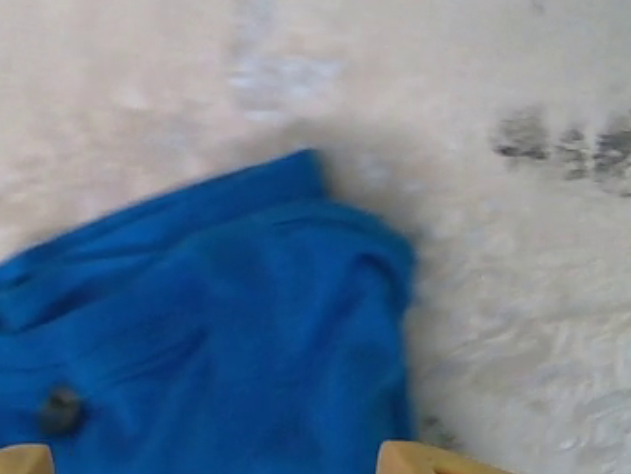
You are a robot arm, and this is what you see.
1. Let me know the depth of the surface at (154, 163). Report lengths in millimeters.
approx. 207 mm
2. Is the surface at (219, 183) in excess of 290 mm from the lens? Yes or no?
no
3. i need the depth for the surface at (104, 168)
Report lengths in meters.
approx. 0.216 m
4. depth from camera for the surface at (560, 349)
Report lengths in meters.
approx. 0.166 m
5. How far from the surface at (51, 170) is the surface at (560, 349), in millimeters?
approx. 158 mm
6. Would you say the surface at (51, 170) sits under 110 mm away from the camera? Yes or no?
no
